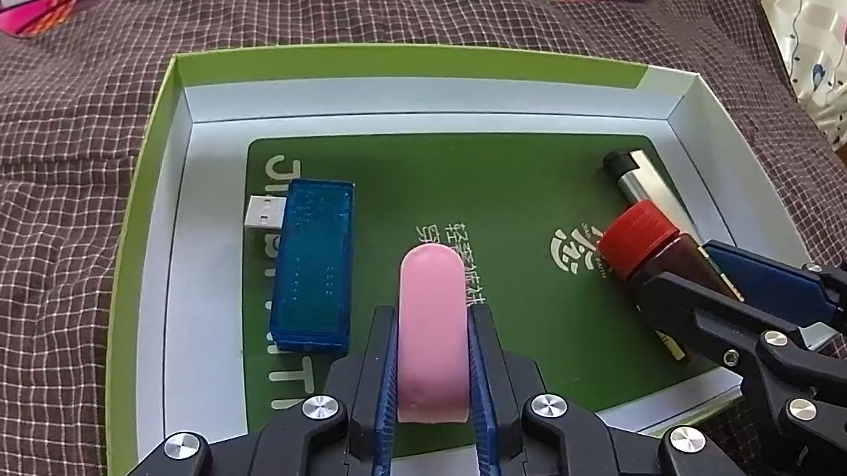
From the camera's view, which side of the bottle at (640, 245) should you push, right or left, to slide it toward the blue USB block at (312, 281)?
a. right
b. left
a.
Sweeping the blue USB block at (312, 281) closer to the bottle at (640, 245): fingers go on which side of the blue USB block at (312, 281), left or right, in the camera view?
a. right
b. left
b.
